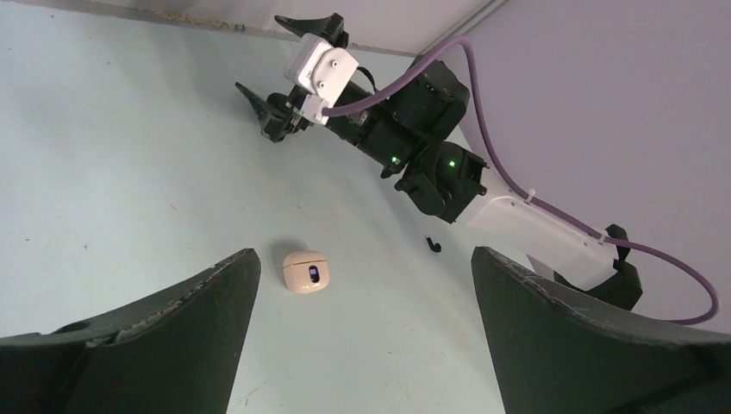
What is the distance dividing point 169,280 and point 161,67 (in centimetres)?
23.0

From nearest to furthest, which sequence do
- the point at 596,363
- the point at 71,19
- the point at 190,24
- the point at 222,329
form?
1. the point at 596,363
2. the point at 222,329
3. the point at 71,19
4. the point at 190,24

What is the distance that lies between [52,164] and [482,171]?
397 millimetres

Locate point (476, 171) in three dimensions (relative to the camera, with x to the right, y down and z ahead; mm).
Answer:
(123, -41, 421)

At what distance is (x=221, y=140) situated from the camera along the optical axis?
0.410m

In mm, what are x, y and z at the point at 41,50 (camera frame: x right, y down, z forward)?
(-281, -135, 317)

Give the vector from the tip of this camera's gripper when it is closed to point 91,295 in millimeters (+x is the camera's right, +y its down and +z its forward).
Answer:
(-205, 47, 125)

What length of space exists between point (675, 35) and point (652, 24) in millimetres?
43

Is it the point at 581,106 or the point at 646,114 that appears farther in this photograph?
the point at 581,106

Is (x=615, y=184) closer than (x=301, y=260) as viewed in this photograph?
No

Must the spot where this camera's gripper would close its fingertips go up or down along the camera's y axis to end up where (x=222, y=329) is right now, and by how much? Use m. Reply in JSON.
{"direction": "down", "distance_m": 0.019}

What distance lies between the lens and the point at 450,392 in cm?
51.1

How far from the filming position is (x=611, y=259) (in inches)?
16.01

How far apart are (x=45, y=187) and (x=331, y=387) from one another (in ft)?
1.014

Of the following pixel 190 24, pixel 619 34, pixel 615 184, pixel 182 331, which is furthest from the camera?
pixel 615 184

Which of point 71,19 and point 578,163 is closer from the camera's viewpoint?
point 71,19

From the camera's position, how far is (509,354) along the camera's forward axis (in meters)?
0.108

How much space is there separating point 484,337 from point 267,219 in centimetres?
42.4

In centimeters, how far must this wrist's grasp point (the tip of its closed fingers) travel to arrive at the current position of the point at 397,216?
44.0

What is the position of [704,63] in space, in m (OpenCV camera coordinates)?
(0.611, -0.262, 0.669)

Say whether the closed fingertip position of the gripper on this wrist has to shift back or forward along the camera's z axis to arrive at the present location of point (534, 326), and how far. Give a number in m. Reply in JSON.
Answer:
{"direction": "back", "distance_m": 0.057}

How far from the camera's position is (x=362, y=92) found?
1.287ft

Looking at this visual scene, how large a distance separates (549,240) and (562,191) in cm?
51.2

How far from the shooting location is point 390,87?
0.343 meters

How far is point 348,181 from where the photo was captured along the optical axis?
535 millimetres

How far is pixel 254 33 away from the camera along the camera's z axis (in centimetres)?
52.1

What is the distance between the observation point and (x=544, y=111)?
83.6cm
